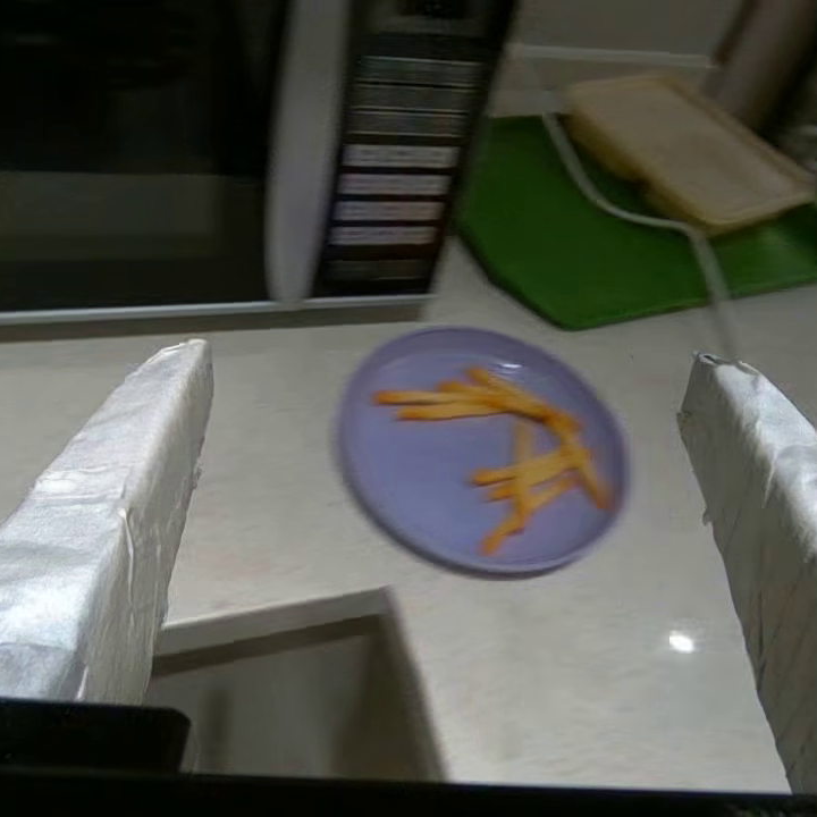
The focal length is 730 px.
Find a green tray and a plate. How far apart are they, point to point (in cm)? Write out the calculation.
Green tray: at (598, 270), depth: about 61.0 cm
Plate: at (411, 461), depth: about 45.9 cm
Gap across the image: about 22.1 cm
Depth gap = 61.0 - 45.9 = 15.1 cm
Total distance = sqrt(gap across the image^2 + depth gap^2) = sqrt(22.1^2 + 15.1^2) = 26.8 cm
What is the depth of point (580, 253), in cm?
61.8
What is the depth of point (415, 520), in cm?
43.6
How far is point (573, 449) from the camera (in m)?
0.485
